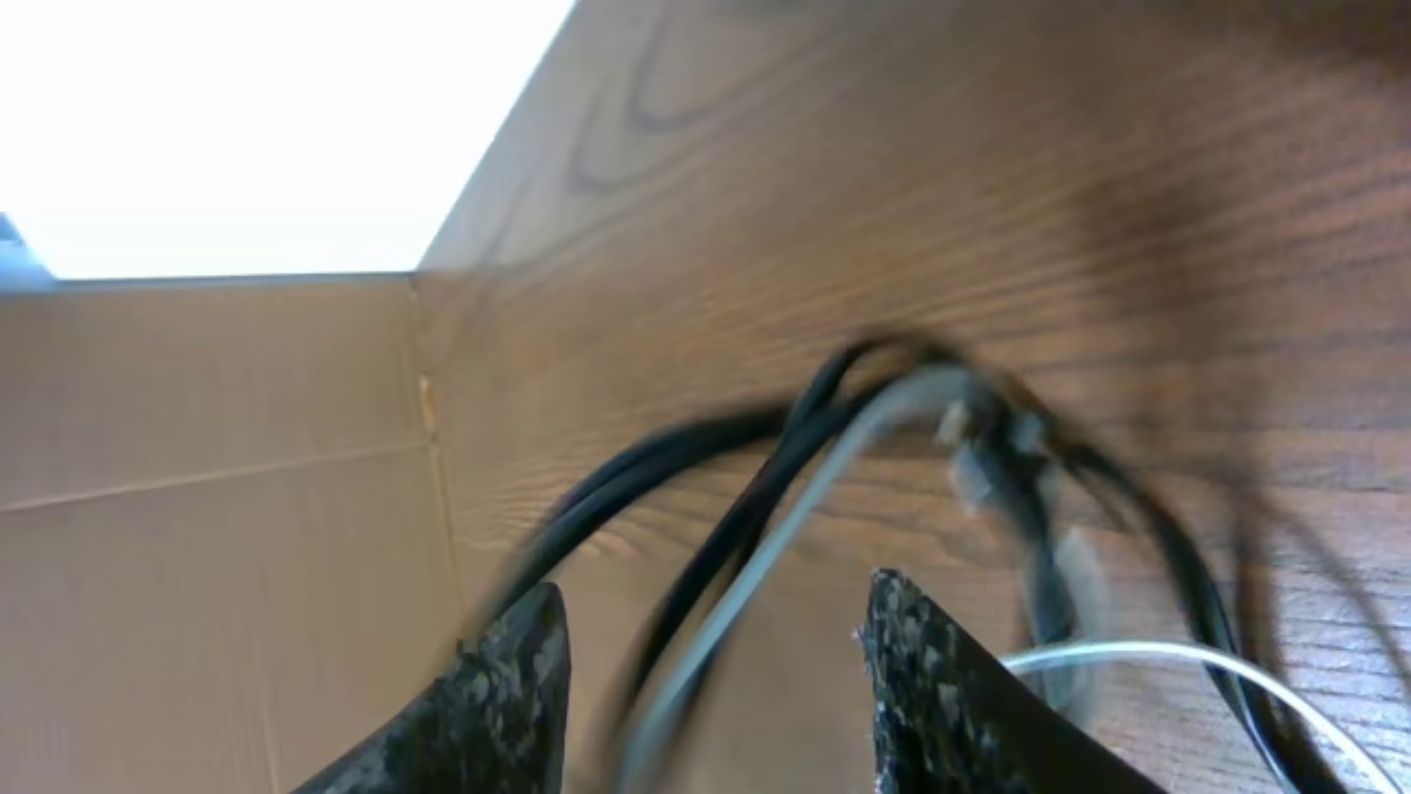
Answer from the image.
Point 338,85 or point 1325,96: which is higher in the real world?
point 338,85
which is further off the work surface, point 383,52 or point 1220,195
point 383,52
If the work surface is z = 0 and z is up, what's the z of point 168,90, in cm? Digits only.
22.1
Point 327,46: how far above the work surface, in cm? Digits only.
12.9
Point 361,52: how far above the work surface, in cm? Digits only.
11.0
